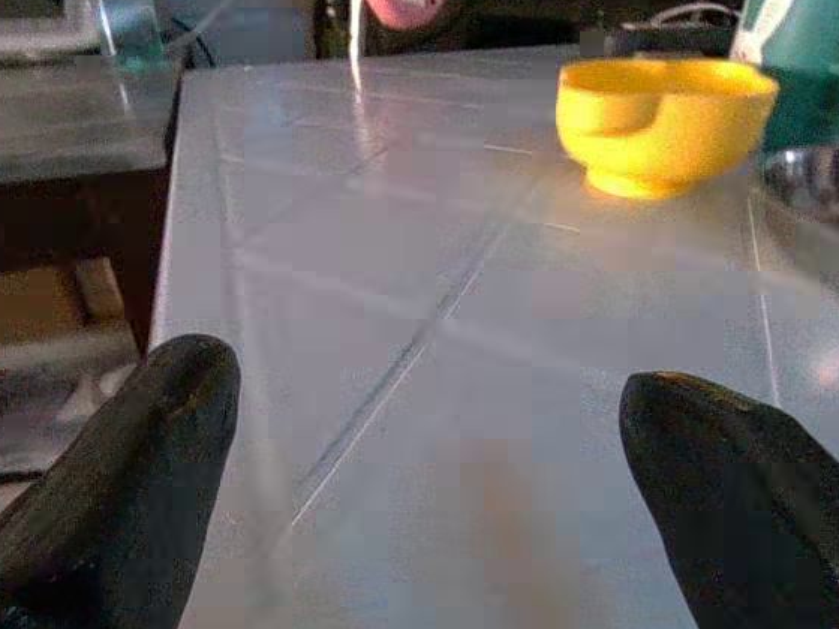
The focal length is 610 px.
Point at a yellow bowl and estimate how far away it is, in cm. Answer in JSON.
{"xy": [652, 126], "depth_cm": 28.1}
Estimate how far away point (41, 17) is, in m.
0.709
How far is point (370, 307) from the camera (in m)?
0.234
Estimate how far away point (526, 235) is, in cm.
28.6
